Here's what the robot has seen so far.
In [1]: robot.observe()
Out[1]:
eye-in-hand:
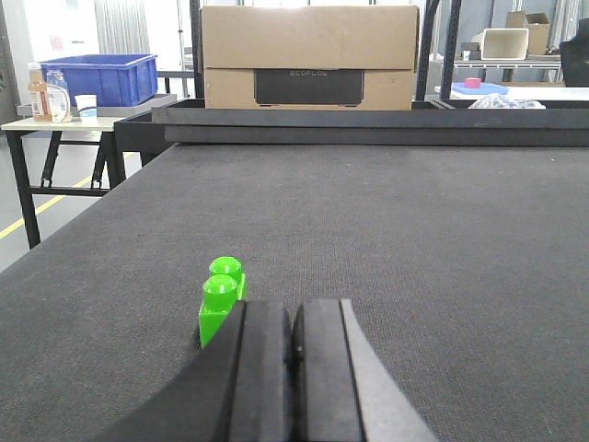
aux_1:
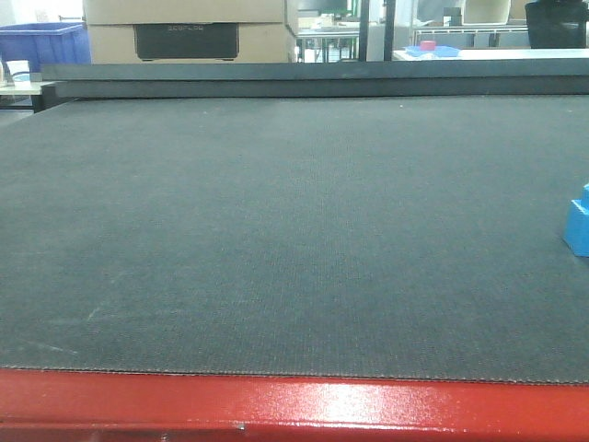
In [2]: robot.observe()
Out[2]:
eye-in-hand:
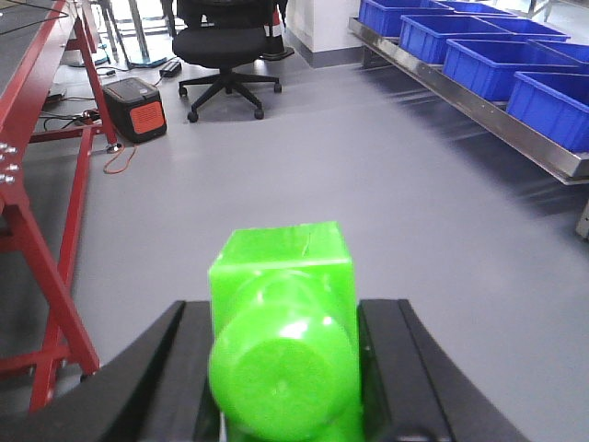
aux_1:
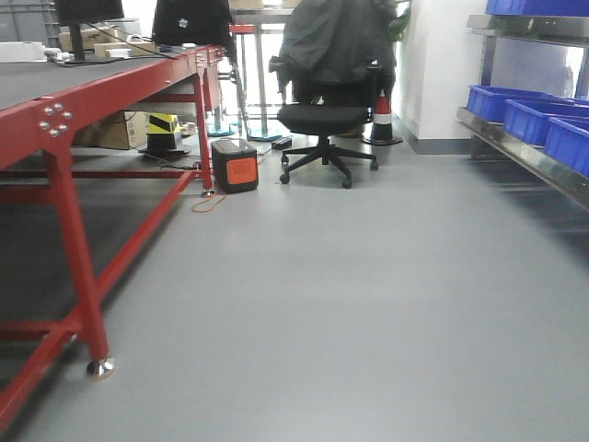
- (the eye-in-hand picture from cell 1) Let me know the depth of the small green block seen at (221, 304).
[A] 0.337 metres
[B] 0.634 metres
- A
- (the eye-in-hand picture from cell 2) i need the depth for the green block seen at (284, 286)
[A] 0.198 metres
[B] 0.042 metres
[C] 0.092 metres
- C
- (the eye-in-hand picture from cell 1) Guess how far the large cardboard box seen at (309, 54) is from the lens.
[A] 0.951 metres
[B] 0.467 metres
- A
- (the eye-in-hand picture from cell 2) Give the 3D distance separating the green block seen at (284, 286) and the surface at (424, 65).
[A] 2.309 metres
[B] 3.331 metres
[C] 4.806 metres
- A
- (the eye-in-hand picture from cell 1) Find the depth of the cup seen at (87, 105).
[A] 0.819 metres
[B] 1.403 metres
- B
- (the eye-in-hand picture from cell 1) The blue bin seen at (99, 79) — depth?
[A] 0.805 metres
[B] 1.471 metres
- B
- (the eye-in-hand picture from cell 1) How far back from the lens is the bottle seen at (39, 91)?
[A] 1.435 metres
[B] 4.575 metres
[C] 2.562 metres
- A
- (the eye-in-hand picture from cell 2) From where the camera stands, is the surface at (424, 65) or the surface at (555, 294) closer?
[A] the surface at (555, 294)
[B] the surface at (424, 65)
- A
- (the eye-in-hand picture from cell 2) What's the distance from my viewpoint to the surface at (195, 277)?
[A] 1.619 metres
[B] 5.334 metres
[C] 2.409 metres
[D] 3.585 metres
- A
